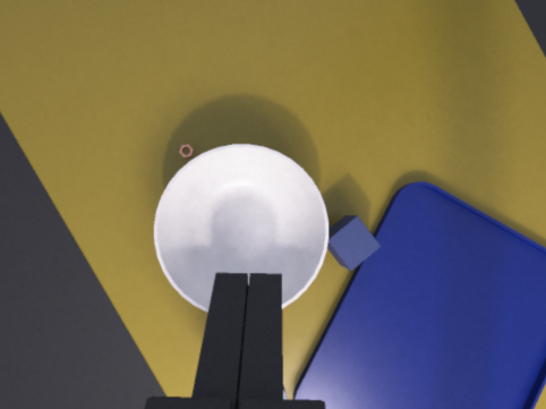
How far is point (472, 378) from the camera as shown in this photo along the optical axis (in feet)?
1.310

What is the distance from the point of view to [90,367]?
47.42 inches

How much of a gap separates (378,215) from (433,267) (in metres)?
0.085

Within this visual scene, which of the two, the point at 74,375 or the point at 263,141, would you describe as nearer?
the point at 263,141

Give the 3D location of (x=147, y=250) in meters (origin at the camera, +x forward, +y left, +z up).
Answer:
(0.368, 0.132, -0.049)

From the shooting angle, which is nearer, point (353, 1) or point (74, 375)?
point (353, 1)

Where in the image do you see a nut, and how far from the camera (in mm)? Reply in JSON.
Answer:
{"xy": [182, 148], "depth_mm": 368}

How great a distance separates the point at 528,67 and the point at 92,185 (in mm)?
515

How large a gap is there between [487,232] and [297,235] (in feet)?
0.732

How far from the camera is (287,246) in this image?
37.3 cm

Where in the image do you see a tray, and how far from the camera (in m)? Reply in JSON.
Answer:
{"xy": [440, 318], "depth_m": 0.396}

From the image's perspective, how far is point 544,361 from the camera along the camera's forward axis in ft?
1.339

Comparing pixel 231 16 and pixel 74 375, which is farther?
pixel 74 375

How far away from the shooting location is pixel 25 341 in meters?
1.185

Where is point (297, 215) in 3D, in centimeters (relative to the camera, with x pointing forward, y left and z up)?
(36.8, -2.6, -1.2)

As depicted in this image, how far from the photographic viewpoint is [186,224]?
14.08 inches

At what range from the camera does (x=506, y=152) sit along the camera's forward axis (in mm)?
411

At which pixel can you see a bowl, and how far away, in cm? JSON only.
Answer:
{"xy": [240, 222], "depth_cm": 37.4}

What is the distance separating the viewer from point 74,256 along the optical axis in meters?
1.205

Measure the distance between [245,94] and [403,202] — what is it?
213 mm

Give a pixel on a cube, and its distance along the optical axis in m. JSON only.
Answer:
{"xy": [350, 241], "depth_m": 0.350}
